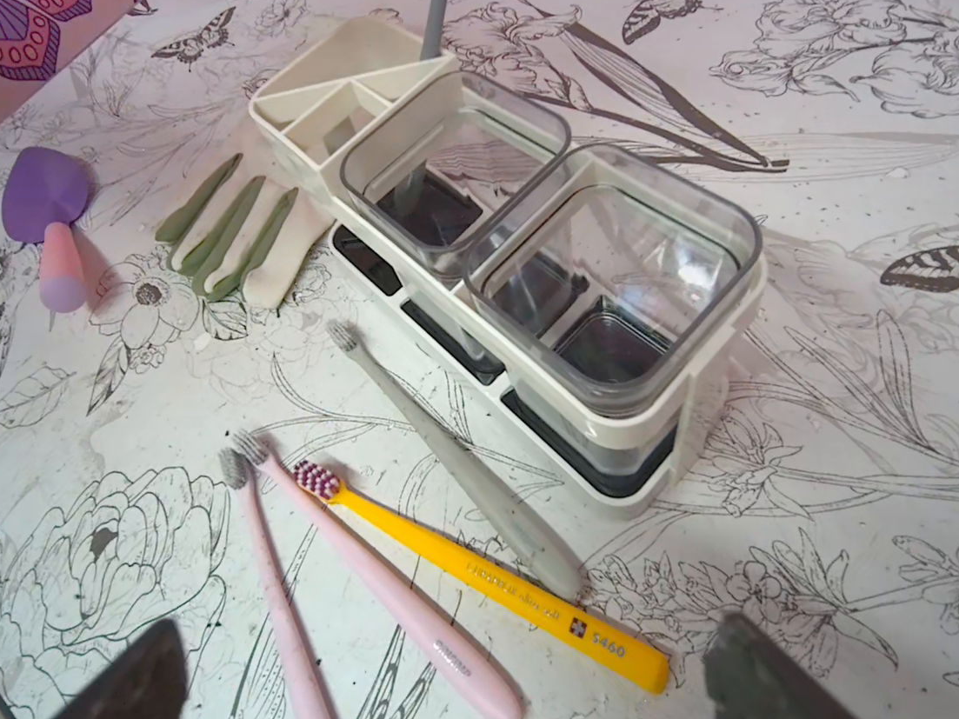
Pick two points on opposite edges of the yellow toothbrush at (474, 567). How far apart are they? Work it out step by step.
Real span ≈ 15.8 cm
Edges: (339, 489), (668, 679)
Apparent span = sqrt((668 - 339)^2 + (679 - 489)^2) = 380 px
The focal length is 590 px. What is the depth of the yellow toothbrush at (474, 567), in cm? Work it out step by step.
Distance from the camera = focal length * real span / apparent span = 590 * 15.8 / 380 = 24.5 cm
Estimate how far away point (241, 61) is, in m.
0.517
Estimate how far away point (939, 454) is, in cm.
23.8
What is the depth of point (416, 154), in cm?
26.6
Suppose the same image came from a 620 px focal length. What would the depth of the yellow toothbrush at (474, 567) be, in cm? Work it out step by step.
Distance from the camera = focal length * real span / apparent span = 620 * 15.8 / 380 = 25.8 cm
